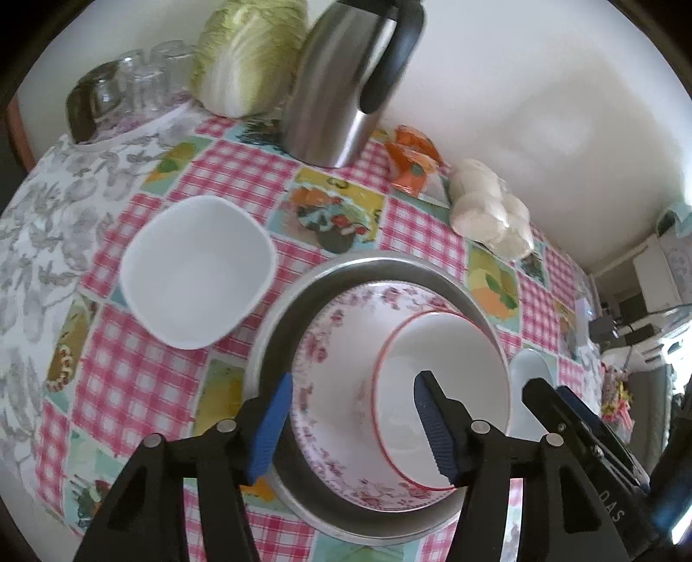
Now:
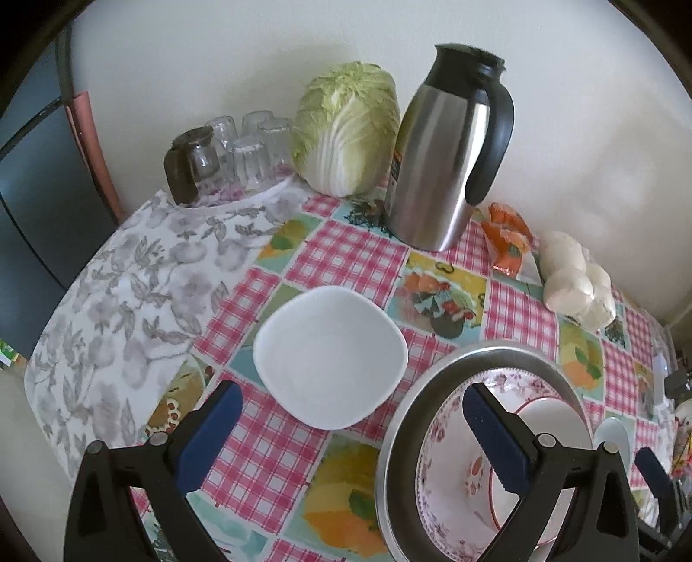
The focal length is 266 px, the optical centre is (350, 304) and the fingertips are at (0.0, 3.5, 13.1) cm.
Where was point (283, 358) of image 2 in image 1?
[147, 277]
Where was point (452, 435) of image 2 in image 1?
[337, 356]
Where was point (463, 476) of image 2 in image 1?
[353, 404]
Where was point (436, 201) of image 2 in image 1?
[333, 116]
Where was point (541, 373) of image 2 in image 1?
[441, 290]
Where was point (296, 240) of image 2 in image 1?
[183, 161]
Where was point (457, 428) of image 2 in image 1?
[343, 348]
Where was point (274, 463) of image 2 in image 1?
[158, 400]
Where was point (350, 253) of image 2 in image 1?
[236, 170]
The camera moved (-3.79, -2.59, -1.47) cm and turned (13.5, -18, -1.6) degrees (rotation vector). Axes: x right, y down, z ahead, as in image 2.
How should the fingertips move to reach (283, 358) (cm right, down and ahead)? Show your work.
Match in image 1: (147, 277)
Lens distortion: too large to triangulate
Estimated depth ≈ 23.2 cm
Right of the camera ≈ -6.1 cm
Down from the camera ≈ 4.9 cm
Offset = (right, down, depth) - fingertips = (-6.1, 4.9, 23.2) - (0.0, 3.5, 13.1) = (-6.1, 1.4, 10.1) cm
Between the fingers? no
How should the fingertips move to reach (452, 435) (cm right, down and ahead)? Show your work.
Match in image 1: (337, 356)
Lens distortion: too large to triangulate
Estimated depth ≈ 19.1 cm
Right of the camera ≈ 8.5 cm
Down from the camera ≈ 10.9 cm
Offset = (right, down, depth) - fingertips = (8.5, 10.9, 19.1) - (0.0, 3.5, 13.1) = (8.5, 7.4, 6.0) cm
Between the fingers? no
